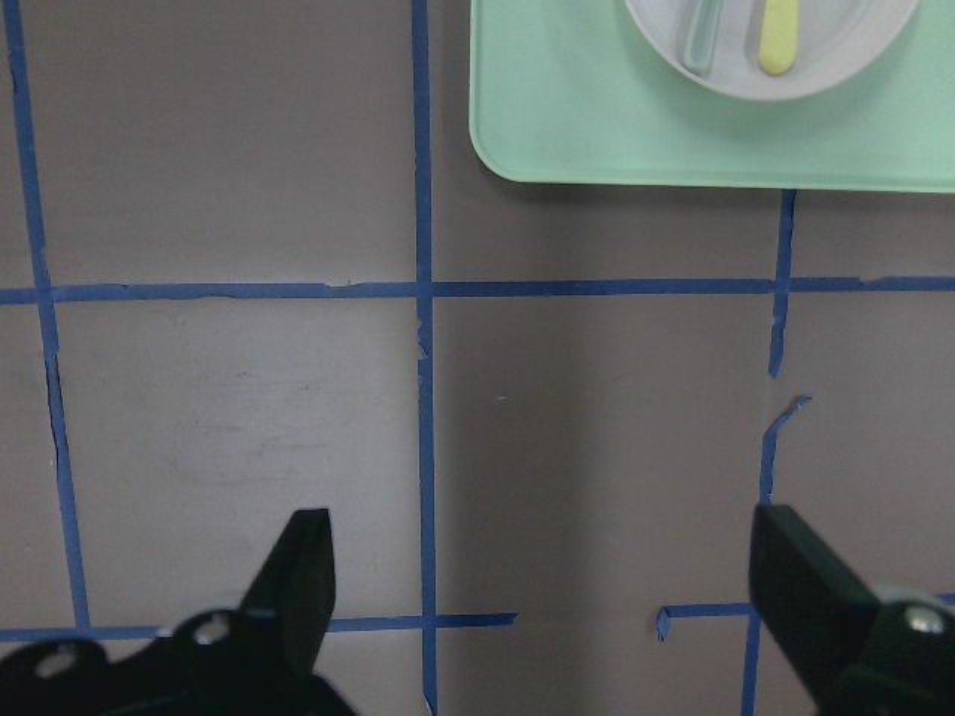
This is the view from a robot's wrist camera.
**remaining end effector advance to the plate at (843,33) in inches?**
12.3 inches.

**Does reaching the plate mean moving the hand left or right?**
Right.

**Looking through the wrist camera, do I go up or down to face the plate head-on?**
Up.

